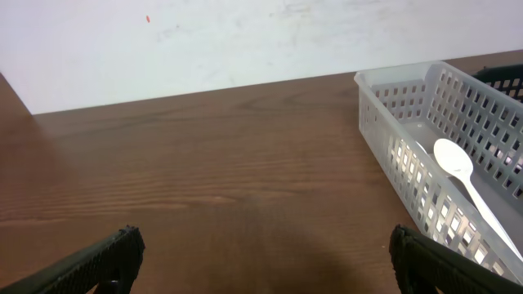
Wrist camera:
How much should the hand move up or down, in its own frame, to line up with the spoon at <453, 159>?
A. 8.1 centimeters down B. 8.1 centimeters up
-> A
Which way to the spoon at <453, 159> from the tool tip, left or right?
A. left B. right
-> B
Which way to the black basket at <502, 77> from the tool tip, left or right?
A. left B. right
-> B
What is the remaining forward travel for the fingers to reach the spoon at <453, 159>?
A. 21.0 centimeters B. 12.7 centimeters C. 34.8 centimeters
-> A
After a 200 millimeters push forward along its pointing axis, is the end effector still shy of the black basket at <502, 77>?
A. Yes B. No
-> A
